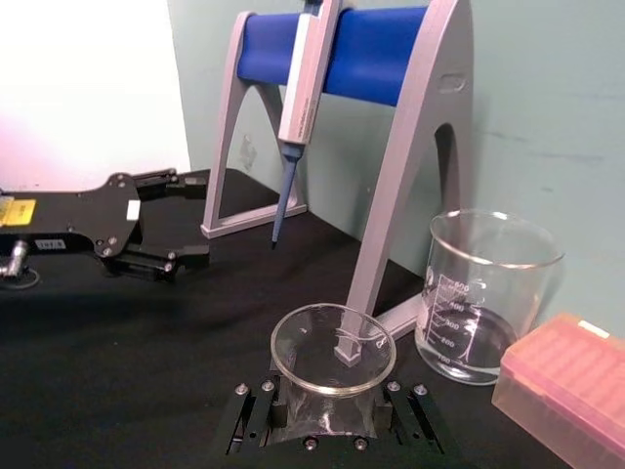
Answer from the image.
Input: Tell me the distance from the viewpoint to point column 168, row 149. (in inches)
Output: It's about 39.2in away.
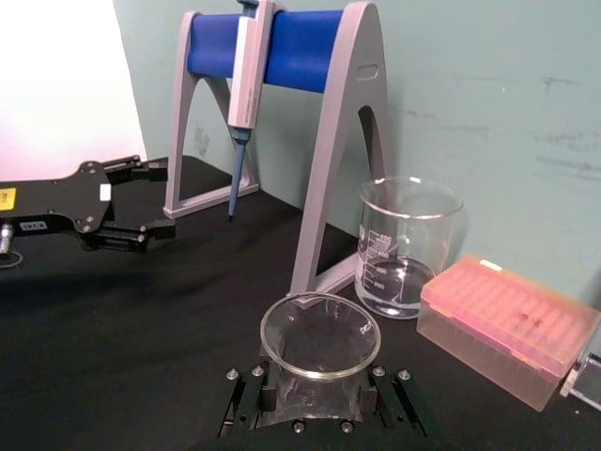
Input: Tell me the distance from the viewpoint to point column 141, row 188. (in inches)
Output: It's about 25.6in away.
